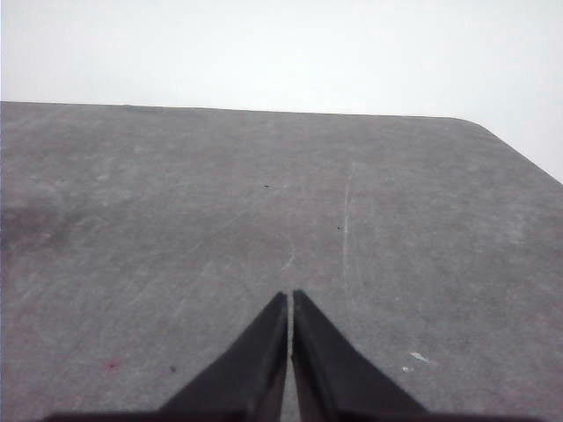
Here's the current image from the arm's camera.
Can you see whether point (135, 202) or point (305, 265) is farther from the camera? Answer in JSON.
Answer: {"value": "point (135, 202)"}
Please compare the table at (177, 221) and point (346, 181) and say which is nearer to the camera. Answer in JSON.
Answer: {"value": "table at (177, 221)"}
What's the depth of point (468, 273) in this frame (centimeters)? Answer in JSON.
Answer: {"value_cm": 34.0}
